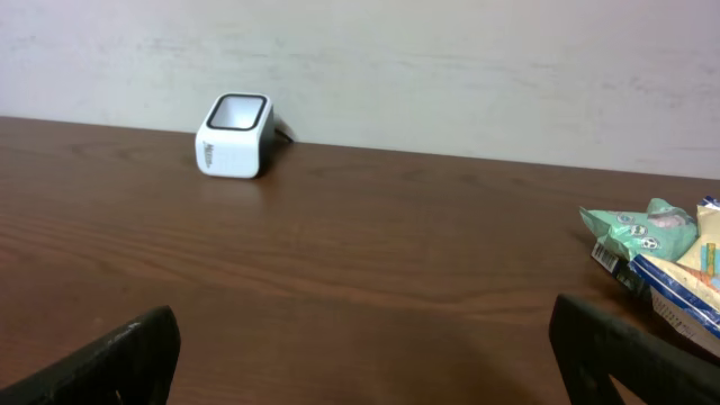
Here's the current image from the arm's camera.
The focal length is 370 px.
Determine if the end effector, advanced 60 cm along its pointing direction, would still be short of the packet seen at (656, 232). no
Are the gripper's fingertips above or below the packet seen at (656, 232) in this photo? below
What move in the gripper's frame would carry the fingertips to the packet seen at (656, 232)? right 28.2 cm, down 9.8 cm and forward 23.0 cm
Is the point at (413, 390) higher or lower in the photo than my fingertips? lower
